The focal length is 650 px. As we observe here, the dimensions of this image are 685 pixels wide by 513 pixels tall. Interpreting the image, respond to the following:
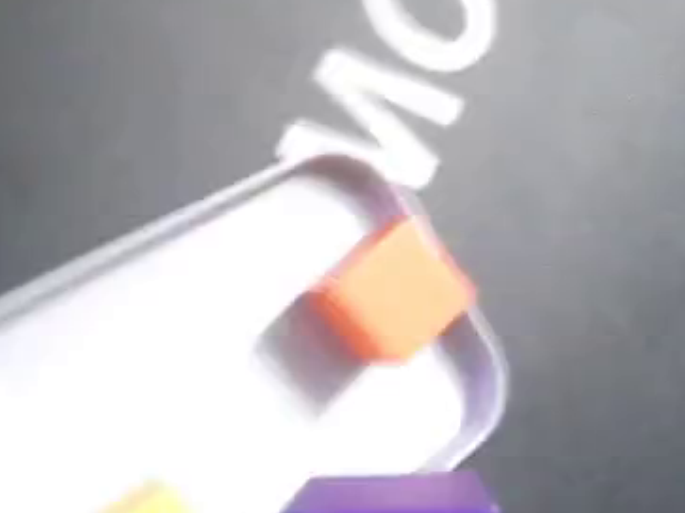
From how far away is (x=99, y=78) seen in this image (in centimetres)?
14.0

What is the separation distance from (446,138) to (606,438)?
9.8 cm

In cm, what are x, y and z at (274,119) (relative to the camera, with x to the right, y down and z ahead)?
(-1.5, -3.1, 15.3)

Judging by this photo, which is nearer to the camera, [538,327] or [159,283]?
[159,283]

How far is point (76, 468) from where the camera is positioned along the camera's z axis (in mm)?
130

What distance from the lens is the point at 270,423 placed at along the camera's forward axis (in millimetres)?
145

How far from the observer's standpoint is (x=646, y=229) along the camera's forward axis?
196mm

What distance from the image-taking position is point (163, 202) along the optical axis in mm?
142

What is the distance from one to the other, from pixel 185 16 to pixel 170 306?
0.207 feet

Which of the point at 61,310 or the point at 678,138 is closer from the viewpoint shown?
the point at 61,310

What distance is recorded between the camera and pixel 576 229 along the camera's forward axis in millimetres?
185

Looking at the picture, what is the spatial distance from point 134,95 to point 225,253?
0.123ft

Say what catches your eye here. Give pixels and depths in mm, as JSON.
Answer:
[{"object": "orange block", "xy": [395, 293], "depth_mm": 140}]

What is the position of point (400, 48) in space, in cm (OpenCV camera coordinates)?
(1.5, -5.3, 16.7)

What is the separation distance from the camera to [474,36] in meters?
0.177

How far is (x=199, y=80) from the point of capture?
0.484 ft

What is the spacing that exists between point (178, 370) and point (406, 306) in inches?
1.95
